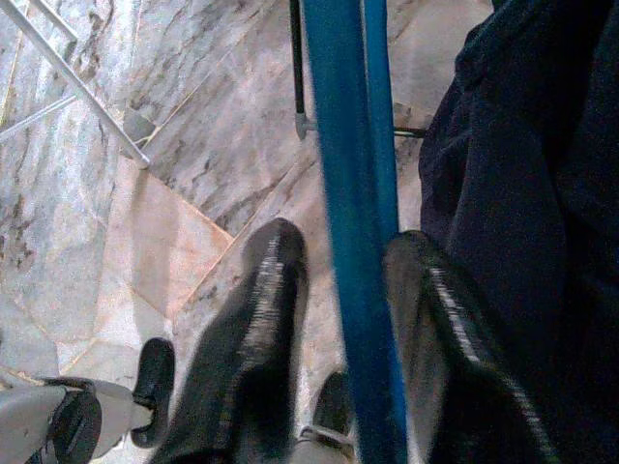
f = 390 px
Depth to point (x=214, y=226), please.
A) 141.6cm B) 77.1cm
B) 77.1cm
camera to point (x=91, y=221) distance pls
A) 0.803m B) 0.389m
A) 0.803m
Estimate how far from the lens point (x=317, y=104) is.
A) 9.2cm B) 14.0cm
A) 9.2cm
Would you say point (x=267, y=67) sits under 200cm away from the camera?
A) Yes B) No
A) Yes
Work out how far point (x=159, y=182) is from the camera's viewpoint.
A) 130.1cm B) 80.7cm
B) 80.7cm
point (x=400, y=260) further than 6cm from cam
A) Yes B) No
A) Yes
